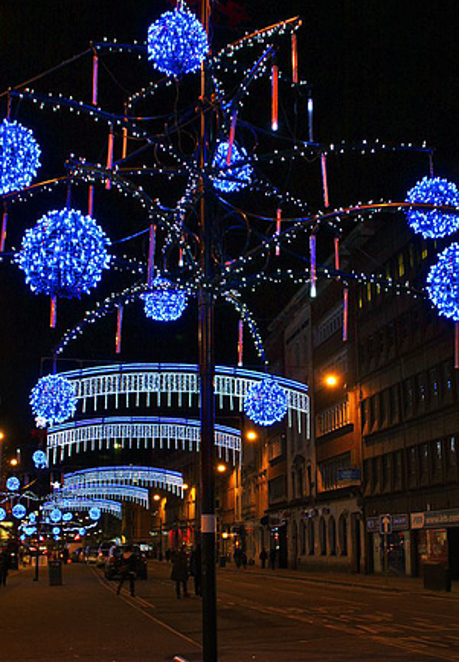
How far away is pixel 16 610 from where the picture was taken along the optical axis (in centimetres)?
2541

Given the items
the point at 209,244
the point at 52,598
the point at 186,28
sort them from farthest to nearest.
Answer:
the point at 52,598 → the point at 209,244 → the point at 186,28

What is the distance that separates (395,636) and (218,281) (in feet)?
31.5

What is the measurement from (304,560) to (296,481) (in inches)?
240

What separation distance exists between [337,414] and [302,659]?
43.9 metres

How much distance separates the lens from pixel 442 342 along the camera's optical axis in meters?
41.5

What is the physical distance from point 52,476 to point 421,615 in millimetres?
47888

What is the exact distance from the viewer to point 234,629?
1908cm

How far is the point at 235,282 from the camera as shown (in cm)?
1071

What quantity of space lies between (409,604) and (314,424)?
3562cm

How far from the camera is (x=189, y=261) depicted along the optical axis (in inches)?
442

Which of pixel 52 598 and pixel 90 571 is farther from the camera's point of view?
pixel 90 571

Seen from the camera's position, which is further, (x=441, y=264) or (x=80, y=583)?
(x=80, y=583)

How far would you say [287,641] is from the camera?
16.4 m

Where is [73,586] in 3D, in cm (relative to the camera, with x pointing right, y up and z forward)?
(-692, -1136, 4021)

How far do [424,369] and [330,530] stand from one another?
17963 mm

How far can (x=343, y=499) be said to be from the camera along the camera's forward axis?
2158 inches

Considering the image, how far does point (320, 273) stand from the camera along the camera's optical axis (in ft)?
36.9

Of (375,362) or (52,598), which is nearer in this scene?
(52,598)

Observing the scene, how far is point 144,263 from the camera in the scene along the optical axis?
37.4ft

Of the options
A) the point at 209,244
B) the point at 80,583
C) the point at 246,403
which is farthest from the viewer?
the point at 80,583

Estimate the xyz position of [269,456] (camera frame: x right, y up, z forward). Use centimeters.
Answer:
(331, -1049, 7582)

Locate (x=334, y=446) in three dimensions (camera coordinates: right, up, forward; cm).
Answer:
(661, -723, 5713)
